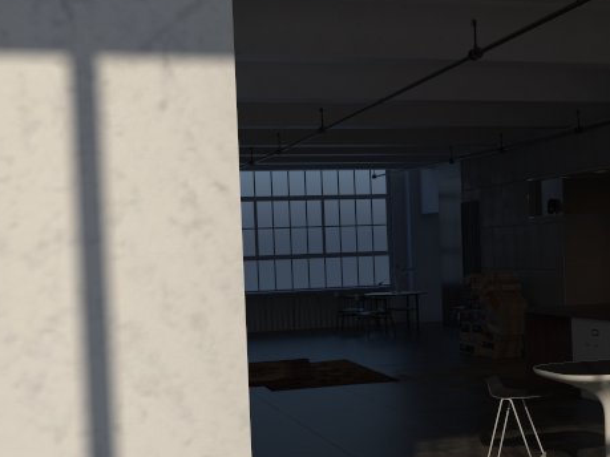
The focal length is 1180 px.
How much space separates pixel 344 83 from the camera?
13.7 m

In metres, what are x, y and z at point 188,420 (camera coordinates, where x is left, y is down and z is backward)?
(0.16, 0.27, -1.69)

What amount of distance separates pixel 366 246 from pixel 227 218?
84.3 ft

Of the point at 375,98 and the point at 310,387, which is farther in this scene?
the point at 310,387

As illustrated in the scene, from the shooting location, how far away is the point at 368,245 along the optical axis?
27.4 m

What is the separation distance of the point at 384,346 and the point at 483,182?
3430 millimetres

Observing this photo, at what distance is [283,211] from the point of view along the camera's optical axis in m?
27.0

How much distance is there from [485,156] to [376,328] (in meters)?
6.41

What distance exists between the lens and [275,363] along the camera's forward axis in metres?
18.3

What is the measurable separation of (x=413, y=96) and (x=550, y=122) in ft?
13.7

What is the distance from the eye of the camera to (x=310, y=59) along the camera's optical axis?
1083cm

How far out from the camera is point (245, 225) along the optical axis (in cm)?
2681

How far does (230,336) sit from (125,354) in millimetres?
144

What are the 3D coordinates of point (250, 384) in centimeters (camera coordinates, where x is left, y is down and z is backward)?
(70, 205, -1569)

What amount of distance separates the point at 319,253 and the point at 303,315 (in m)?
1.51

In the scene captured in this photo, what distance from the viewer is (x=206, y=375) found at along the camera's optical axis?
1.70 metres

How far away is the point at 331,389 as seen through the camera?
1472 centimetres

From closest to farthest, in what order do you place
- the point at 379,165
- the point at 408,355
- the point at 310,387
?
1. the point at 310,387
2. the point at 408,355
3. the point at 379,165

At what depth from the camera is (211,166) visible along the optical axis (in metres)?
1.71

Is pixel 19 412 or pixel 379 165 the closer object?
pixel 19 412

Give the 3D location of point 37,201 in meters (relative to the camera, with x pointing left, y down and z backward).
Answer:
(0.35, -0.03, -1.66)

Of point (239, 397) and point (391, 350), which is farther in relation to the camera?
point (391, 350)

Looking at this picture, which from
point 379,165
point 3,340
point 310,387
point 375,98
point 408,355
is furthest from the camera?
point 379,165
